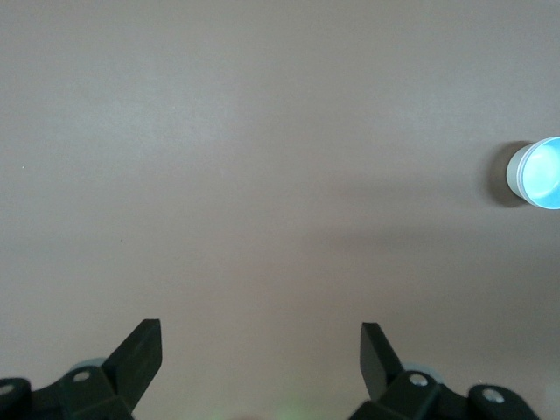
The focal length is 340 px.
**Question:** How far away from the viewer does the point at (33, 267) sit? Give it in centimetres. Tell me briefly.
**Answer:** From the lens, the point at (33, 267) is about 61.4 centimetres away.

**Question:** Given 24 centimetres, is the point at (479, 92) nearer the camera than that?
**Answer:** nope

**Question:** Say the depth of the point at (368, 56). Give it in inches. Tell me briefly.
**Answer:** The camera sees the point at (368, 56) at a depth of 22.3 inches.

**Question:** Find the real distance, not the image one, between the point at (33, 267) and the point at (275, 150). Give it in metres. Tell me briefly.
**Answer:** The point at (33, 267) and the point at (275, 150) sit about 0.489 metres from each other.

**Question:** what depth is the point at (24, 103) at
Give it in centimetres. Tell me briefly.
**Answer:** The point at (24, 103) is at a depth of 56.6 centimetres.

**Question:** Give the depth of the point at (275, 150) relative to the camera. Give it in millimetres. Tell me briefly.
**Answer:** The point at (275, 150) is at a depth of 590 millimetres.

